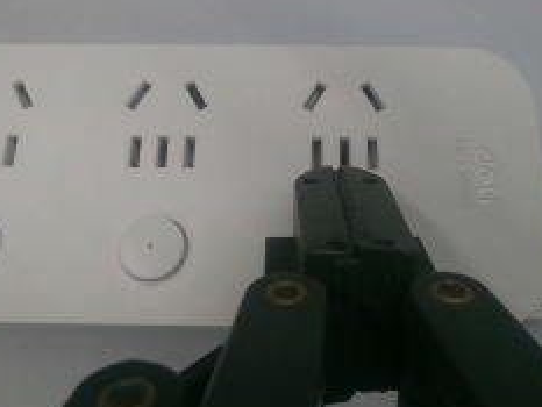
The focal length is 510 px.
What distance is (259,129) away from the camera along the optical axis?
11.8 cm

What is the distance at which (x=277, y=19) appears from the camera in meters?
0.160

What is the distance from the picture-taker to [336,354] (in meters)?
0.076

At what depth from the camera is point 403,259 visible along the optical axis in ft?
0.242

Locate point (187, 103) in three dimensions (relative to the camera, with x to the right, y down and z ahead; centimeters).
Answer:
(-2.0, -2.4, 11.9)

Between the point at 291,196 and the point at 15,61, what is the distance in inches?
2.99

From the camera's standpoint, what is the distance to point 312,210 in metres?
0.083

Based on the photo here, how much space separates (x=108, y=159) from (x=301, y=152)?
0.044 meters

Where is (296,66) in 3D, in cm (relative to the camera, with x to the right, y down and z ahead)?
(0.6, -3.3, 12.1)

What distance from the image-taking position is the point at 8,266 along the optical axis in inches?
4.38

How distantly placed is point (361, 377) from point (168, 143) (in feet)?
0.224

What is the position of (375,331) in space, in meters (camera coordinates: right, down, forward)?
(0.016, 0.019, 0.076)

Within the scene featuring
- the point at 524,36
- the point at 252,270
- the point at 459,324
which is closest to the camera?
the point at 459,324

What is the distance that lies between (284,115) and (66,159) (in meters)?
0.052

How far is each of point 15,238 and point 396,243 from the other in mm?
84

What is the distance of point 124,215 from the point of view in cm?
11.4

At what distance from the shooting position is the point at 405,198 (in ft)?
0.370

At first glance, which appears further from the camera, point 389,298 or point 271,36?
point 271,36

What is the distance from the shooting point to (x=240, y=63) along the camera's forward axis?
0.122m

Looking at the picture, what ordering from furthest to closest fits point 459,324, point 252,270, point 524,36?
1. point 524,36
2. point 252,270
3. point 459,324

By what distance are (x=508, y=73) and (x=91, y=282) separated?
0.108 m

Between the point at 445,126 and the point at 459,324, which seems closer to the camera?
the point at 459,324

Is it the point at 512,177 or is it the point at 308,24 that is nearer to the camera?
the point at 512,177
